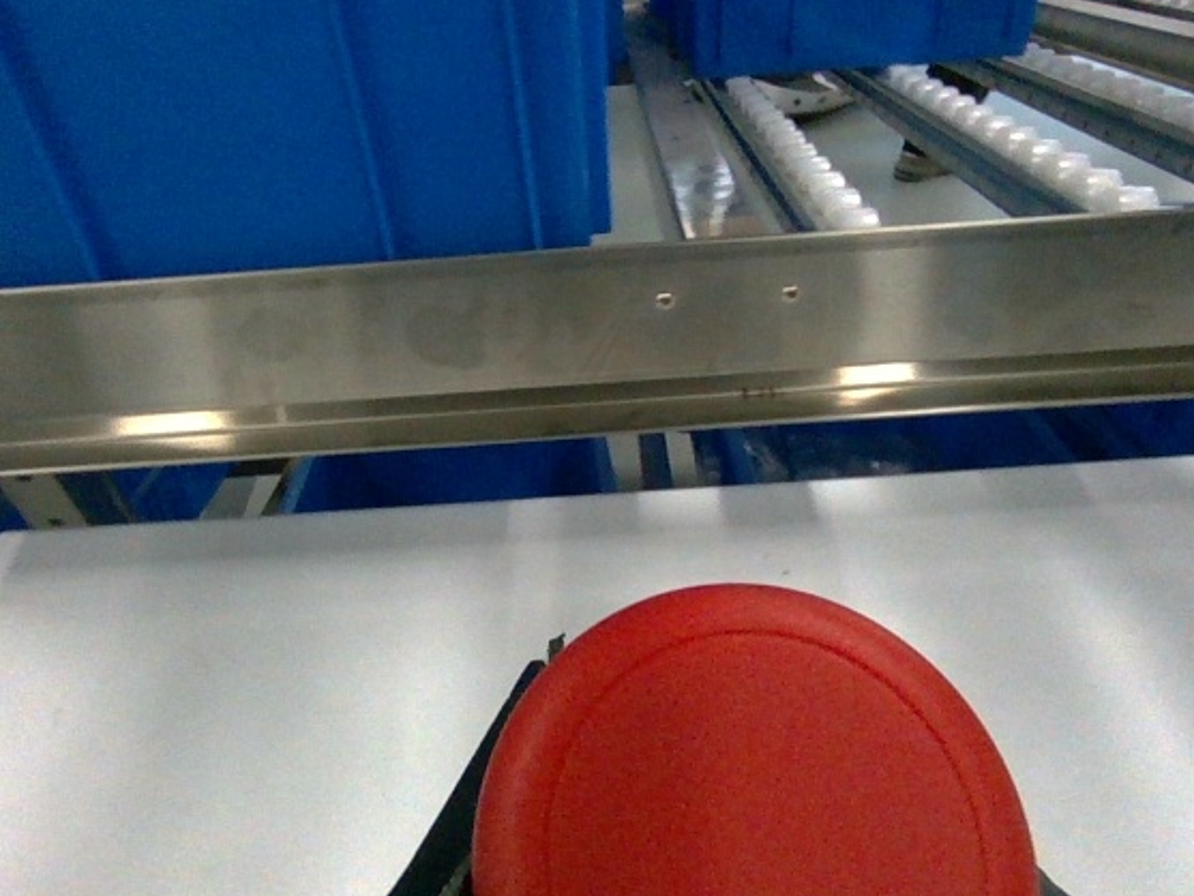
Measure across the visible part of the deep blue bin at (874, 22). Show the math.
True size ≈ 34.4 cm
Edges: (672, 22), (1032, 22)
Size in the image = 1032 − 672 = 360 px
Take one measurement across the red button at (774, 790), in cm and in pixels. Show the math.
True size ≈ 4.0 cm
Edges: (483, 790), (1015, 790)
Size in the image = 1015 − 483 = 532 px
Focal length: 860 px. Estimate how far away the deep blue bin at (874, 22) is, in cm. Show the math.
Distance from the camera = focal length × true size / size in the image = 860 × 34.4 / 360 = 82.2 cm
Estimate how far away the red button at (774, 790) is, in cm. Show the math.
Distance from the camera = focal length × true size / size in the image = 860 × 4.0 / 532 = 6.5 cm
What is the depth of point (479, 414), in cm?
43.3
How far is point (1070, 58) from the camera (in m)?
0.811
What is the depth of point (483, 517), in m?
0.523
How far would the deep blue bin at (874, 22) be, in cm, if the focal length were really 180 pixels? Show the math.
Distance from the camera = focal length × true size / size in the image = 180 × 34.4 / 360 = 17.2 cm
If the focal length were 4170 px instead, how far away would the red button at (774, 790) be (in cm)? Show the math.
Distance from the camera = focal length × true size / size in the image = 4170 × 4.0 / 532 = 31.4 cm
